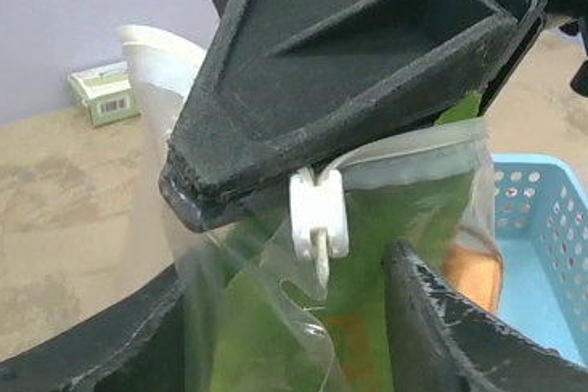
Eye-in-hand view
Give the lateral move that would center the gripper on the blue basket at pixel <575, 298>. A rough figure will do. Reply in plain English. Something like 19cm to the right.
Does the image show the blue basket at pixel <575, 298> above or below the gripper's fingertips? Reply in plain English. The blue basket at pixel <575, 298> appears below the gripper's fingertips in the image.
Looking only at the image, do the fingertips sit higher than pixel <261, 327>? Yes.
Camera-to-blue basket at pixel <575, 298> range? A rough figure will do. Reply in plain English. Maybe 46cm.
